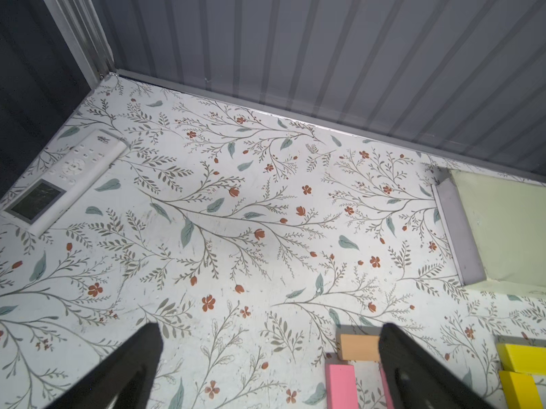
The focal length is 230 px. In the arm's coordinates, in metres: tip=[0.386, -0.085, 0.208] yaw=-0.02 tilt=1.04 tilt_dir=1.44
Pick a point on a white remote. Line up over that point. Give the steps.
White remote: at (65, 181)
Going straight down, the gripper lands at: (238, 349)
Error right in the picture ≈ -0.238 m
Error up in the picture ≈ 0.176 m
Picture right, in the arm's axes = (cos(yaw), sin(yaw)) = (cos(-0.02), sin(-0.02)) = (1.000, -0.020)
Picture up, in the arm's axes = (-sin(yaw), cos(yaw)) = (0.020, 1.000)
Move = error right × picture right + error up × picture up = -0.238 × (1.000, -0.020) + 0.176 × (0.020, 1.000) = (-0.234, 0.181) m
Goal = tip + move = (0.386, -0.085) + (-0.234, 0.181) = (0.152, 0.096) m
Length of the move = √((-0.234)² + 0.181²) = 0.296 m
Lined up already (within 0.02 m)? 0.296 ≥ 0.02, so no
